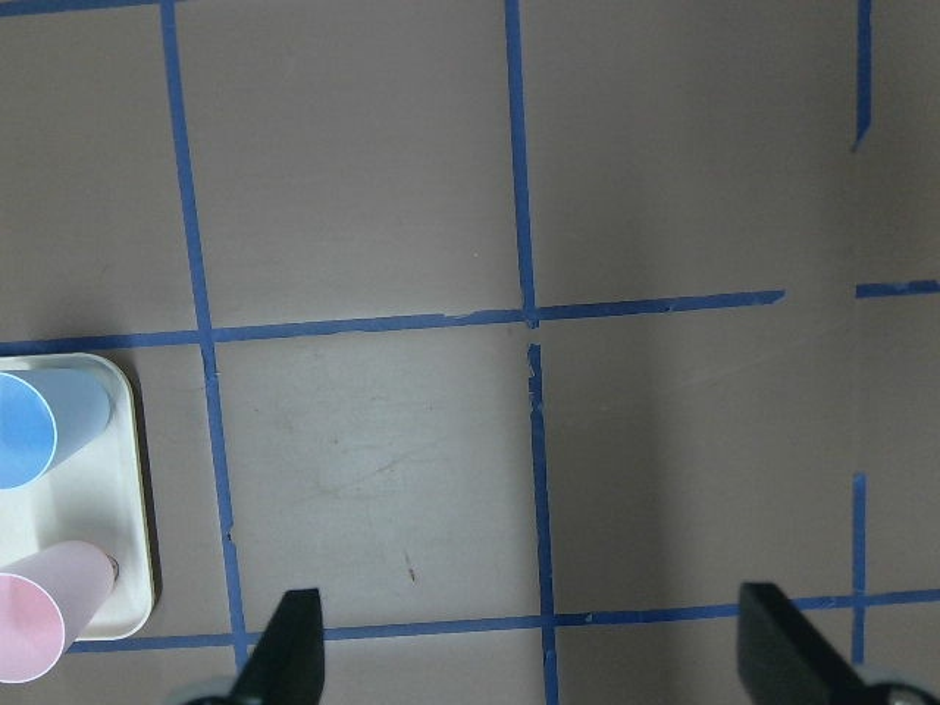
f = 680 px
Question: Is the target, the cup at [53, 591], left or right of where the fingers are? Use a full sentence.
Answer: Horizontally, the cup at [53, 591] is offset from the gripper to the left.

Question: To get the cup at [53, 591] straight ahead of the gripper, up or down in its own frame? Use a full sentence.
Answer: To aim directly at the cup at [53, 591], the end effector must shift, in its own frame, down.

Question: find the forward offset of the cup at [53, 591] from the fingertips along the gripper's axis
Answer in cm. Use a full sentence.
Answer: The along-axis distance from the fingertips to the cup at [53, 591] works out to 27.1 cm.

